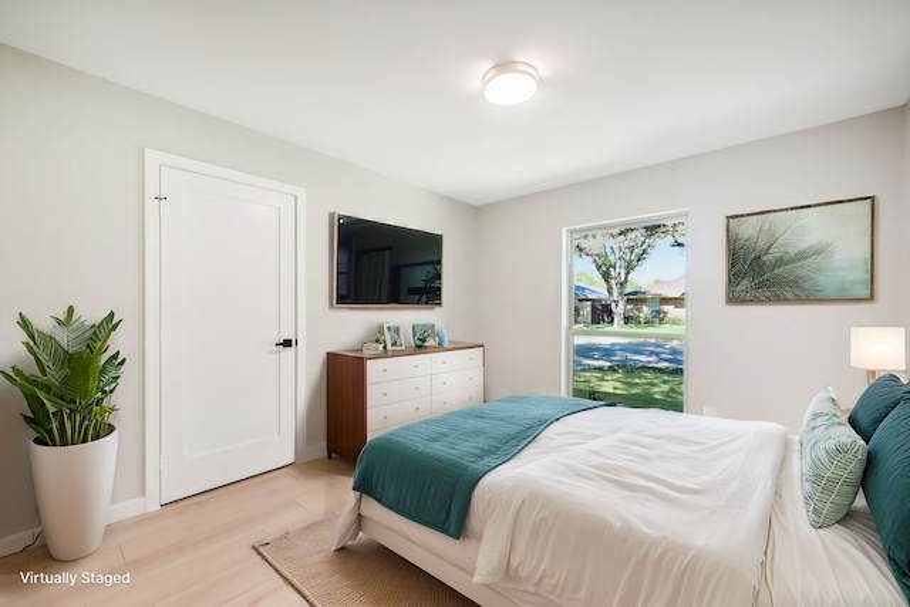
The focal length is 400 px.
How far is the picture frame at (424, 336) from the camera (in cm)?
396.3
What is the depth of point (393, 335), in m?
3.75
